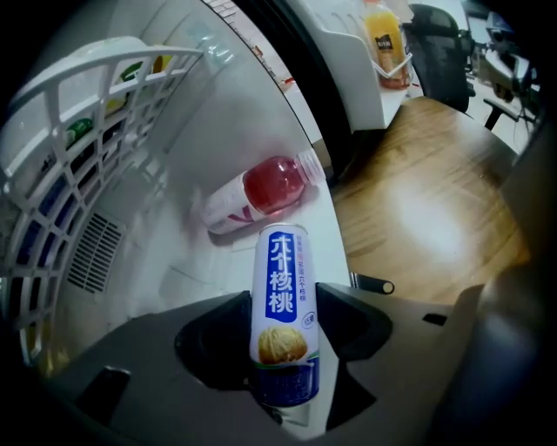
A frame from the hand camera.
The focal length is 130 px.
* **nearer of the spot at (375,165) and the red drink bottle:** the red drink bottle
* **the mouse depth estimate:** not in this picture
